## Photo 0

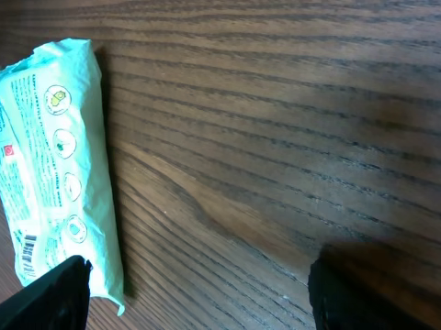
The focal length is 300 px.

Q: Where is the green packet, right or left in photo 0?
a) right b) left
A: b)
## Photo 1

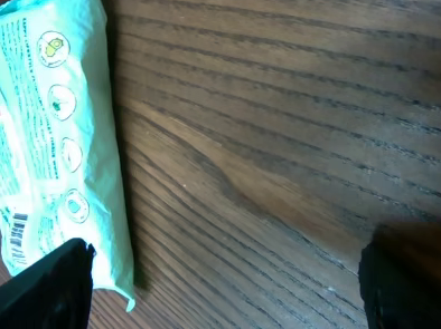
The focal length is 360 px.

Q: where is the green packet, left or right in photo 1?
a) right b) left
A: b)
